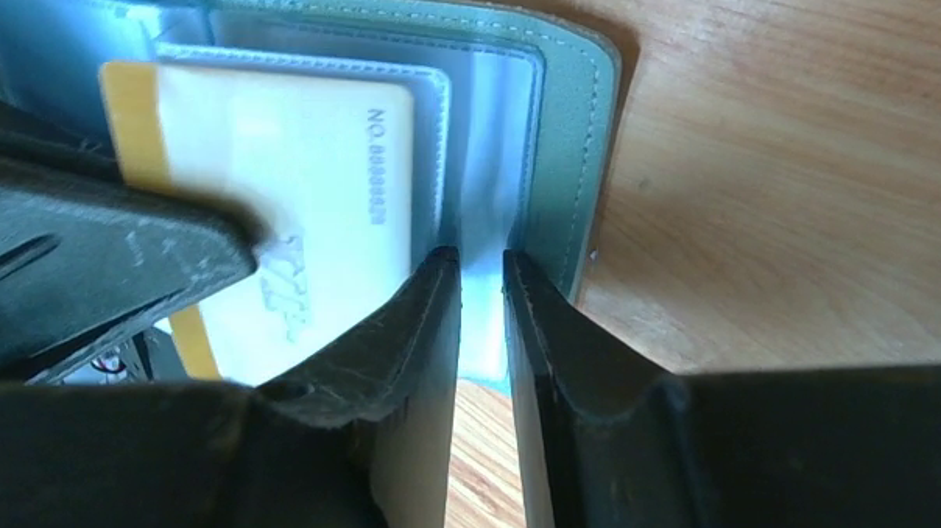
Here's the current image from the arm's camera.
left shift needed to align gripper with the tan credit card? Yes
Could you estimate how far the tan credit card is from the camera (metres)? 0.122
